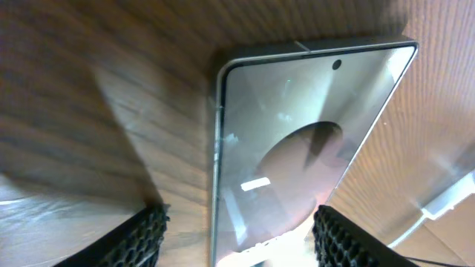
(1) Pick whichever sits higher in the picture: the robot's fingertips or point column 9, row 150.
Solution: point column 9, row 150
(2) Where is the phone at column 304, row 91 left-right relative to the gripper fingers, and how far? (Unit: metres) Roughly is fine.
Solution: 0.02 metres right
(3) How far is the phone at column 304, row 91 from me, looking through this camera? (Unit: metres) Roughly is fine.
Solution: 0.08 metres
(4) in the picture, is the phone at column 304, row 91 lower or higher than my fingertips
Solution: higher
